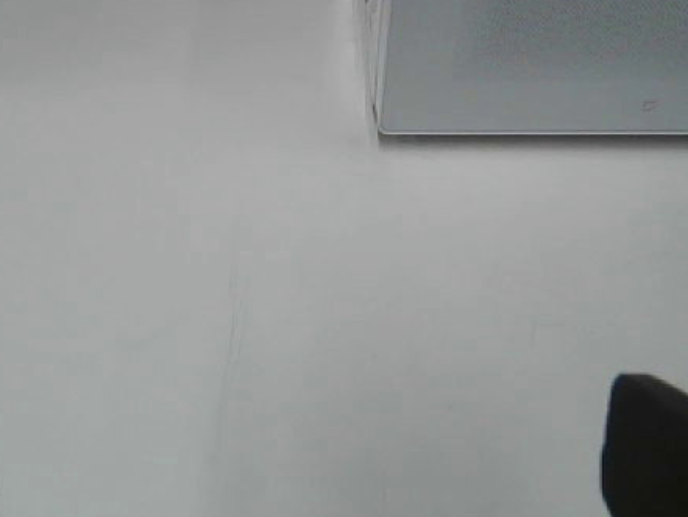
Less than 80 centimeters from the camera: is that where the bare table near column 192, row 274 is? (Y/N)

Y.

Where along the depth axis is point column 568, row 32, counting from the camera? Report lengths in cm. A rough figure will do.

49 centimeters.

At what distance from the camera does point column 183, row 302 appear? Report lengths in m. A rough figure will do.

0.47 meters.

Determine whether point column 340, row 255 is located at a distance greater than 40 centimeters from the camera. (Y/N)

Y.

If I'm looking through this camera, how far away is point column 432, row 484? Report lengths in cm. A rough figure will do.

39 centimeters.

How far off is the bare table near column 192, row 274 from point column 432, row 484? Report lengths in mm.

197 millimeters.

